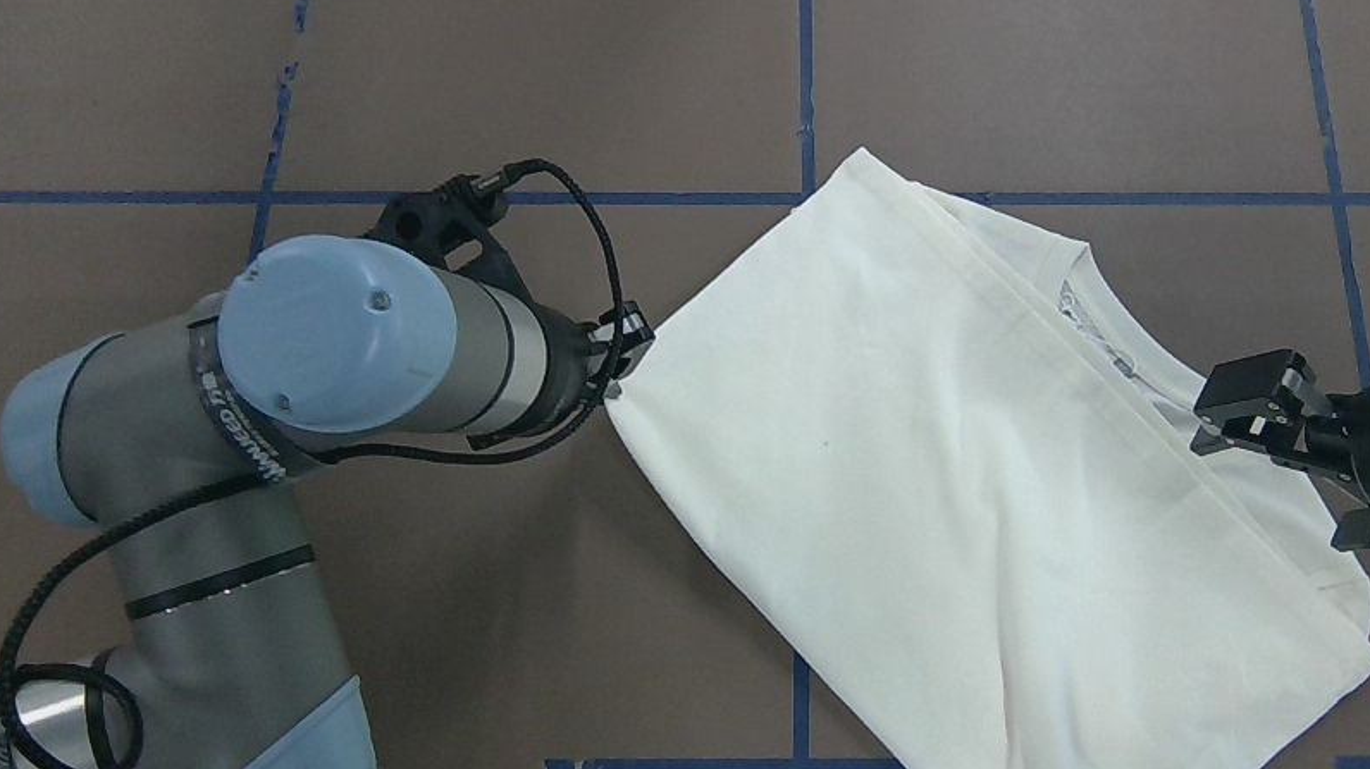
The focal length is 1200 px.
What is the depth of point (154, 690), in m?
0.480
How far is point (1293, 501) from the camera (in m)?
0.816
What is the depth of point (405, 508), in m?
0.818
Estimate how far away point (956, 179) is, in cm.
90.1
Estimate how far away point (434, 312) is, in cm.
48.3
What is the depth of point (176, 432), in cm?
48.2
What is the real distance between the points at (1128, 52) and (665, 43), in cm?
36.3
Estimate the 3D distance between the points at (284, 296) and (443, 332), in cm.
6.0
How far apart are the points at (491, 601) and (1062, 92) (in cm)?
56.2
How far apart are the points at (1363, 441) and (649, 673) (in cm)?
47.0
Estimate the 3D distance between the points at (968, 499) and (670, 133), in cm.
35.9
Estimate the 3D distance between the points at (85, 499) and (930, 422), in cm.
50.2
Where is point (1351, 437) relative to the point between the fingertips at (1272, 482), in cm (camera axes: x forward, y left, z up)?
-11.8, 0.9, 3.3
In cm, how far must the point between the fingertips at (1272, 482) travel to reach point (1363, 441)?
13.3
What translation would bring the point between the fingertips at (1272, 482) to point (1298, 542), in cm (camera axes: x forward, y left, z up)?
16.2, -7.6, -5.9
